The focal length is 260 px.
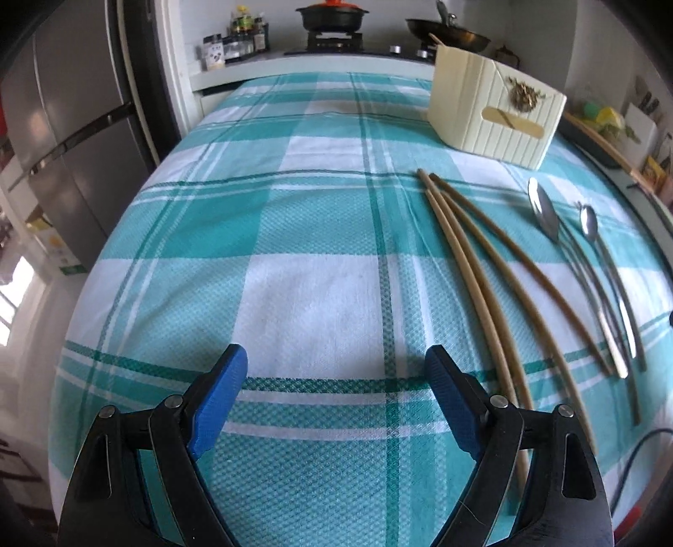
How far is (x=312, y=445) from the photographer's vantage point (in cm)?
9.4

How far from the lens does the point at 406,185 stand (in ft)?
0.666

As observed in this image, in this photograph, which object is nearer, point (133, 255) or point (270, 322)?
point (270, 322)

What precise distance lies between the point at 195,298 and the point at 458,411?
143mm

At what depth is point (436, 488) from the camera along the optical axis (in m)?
0.079

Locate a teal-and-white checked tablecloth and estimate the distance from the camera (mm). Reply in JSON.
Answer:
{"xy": [294, 235], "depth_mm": 166}

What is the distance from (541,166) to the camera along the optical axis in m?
0.270

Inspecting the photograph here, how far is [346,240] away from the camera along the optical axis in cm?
16.4

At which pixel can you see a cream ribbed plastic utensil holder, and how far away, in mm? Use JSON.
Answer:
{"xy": [492, 113], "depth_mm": 208}

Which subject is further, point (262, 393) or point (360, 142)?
point (360, 142)

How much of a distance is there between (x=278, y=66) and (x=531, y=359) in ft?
2.422

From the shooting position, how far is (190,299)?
13.6 cm

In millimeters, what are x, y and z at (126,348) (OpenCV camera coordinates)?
(-124, 42, 114)

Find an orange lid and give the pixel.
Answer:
(332, 1)

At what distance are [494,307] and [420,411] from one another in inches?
2.98

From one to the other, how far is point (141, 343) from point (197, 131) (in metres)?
0.328

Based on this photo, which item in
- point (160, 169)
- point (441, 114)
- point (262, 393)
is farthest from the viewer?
point (441, 114)

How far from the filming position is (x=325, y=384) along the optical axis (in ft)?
0.364

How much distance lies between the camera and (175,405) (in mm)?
67

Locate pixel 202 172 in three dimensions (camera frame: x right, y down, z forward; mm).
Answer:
(-132, -106, 220)
